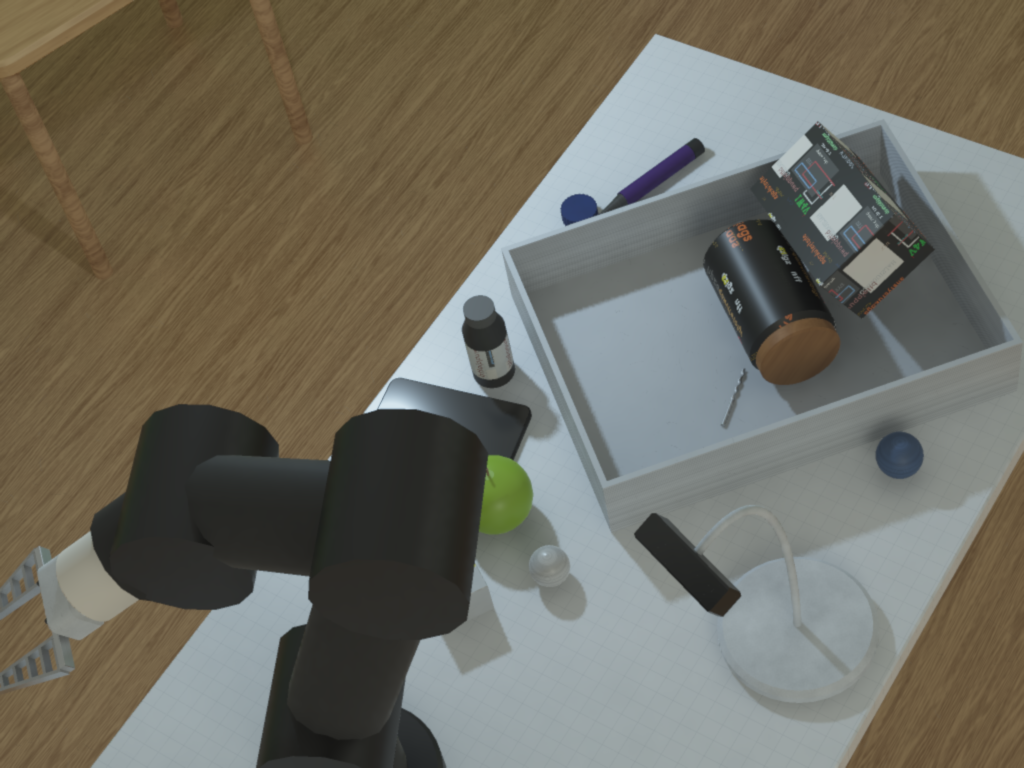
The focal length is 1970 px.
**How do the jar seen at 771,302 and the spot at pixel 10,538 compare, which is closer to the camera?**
the jar seen at 771,302

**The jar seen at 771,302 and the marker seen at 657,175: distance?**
approx. 0.26 metres

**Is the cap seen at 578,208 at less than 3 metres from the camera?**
yes

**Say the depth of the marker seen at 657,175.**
approx. 2.01 metres

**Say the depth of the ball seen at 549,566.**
approx. 1.74 metres

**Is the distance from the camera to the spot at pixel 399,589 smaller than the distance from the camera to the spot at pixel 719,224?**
yes

